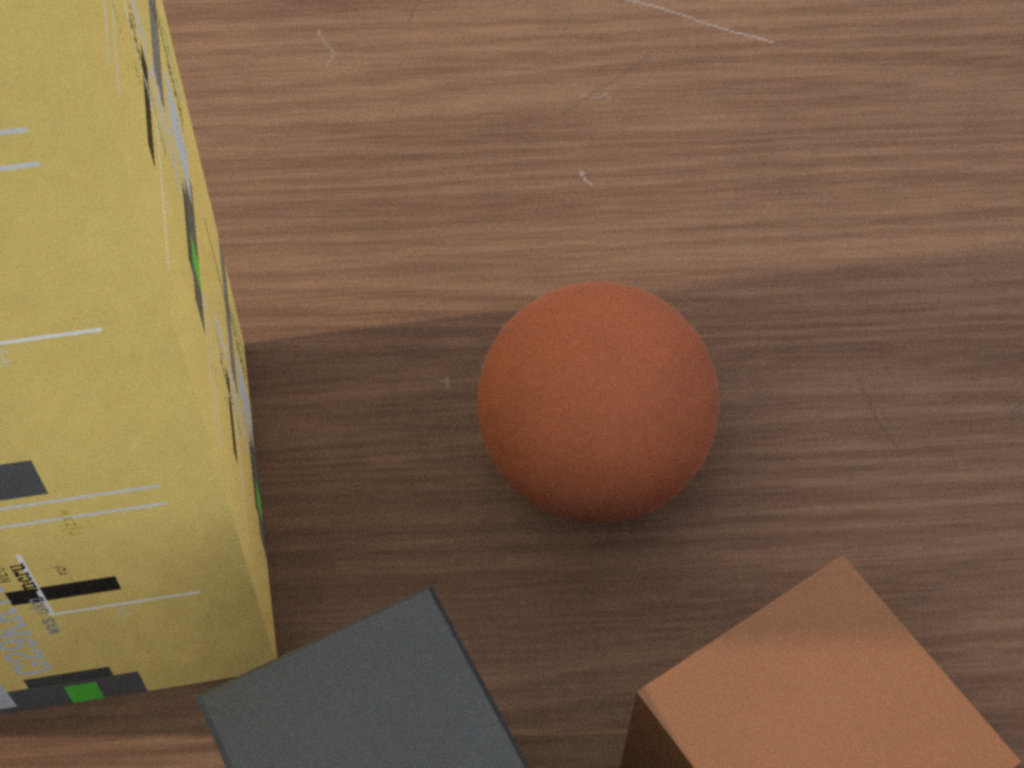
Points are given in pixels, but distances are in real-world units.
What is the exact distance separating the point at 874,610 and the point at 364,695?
82 mm

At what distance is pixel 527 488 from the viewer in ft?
0.911

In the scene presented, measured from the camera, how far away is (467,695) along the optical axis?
21.4 cm

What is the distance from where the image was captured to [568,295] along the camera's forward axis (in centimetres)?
27.7

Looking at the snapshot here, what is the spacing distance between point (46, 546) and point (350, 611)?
72 mm

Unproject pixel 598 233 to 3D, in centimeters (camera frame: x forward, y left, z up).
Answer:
(33.3, -1.8, 3.1)

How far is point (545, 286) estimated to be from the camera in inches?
12.81

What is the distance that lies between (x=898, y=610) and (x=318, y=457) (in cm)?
11.0

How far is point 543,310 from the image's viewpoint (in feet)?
0.906

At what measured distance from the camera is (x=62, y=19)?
0.476ft

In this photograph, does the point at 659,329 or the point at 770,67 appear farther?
the point at 770,67

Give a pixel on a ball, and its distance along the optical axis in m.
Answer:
(598, 402), 0.265 m

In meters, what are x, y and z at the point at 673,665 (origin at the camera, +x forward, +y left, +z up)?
(0.284, -0.028, -0.049)

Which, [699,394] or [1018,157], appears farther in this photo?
[1018,157]

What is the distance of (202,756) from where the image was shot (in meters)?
0.274

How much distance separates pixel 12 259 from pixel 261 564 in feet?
0.373

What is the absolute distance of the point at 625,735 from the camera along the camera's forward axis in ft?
0.909

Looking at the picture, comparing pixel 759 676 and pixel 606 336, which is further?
pixel 606 336
